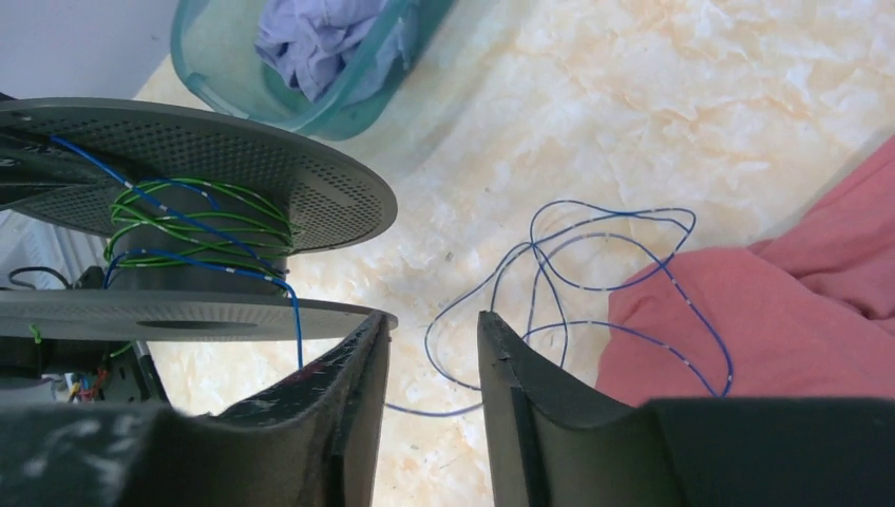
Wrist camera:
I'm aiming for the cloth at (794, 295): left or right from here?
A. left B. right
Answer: B
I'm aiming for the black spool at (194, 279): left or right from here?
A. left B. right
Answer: A
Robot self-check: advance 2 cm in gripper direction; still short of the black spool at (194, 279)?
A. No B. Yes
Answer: B
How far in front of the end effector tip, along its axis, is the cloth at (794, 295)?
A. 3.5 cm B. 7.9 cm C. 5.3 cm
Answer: C
